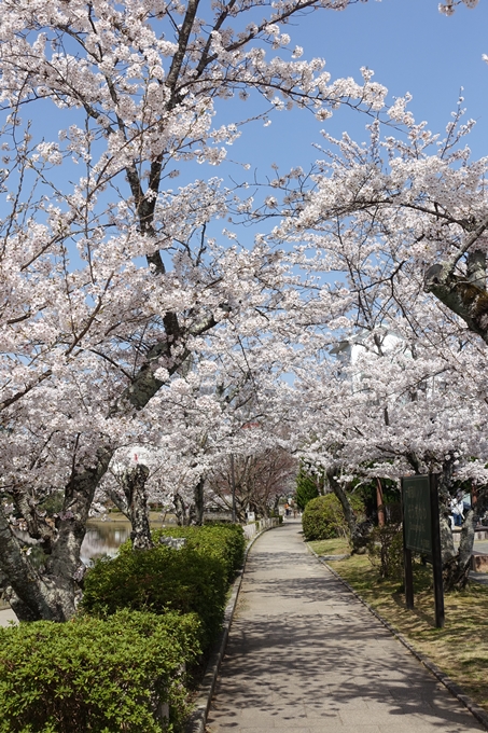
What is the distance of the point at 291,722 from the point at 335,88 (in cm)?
639

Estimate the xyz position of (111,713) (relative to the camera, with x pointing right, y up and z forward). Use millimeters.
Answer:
(-765, -1999, 3982)

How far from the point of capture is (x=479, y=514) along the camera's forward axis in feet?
43.5

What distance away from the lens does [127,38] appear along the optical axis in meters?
7.39

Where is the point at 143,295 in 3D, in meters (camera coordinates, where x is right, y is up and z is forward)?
(-1.00, 0.70, 6.89)

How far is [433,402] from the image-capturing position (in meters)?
13.5

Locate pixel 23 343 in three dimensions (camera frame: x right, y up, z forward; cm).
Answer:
(-185, 19, 577)

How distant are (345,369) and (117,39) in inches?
436

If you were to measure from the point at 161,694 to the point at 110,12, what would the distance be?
21.6 feet

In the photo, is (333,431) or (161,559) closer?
(161,559)

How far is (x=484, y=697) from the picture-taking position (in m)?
6.68

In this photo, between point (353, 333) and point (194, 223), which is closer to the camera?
point (194, 223)

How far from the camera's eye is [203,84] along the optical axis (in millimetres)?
7891

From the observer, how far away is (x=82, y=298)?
20.2 feet

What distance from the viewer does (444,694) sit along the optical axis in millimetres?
6895

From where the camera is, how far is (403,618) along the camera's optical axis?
11.4 m

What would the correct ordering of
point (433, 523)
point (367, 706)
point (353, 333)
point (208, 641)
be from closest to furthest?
point (367, 706)
point (208, 641)
point (433, 523)
point (353, 333)

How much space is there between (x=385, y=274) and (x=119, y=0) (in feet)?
28.0

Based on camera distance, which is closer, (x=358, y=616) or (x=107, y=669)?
(x=107, y=669)

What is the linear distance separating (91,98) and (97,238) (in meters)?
1.60

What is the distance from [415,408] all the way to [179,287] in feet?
26.0

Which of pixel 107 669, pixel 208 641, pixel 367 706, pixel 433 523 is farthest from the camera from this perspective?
pixel 433 523

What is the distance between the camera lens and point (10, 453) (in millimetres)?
7004
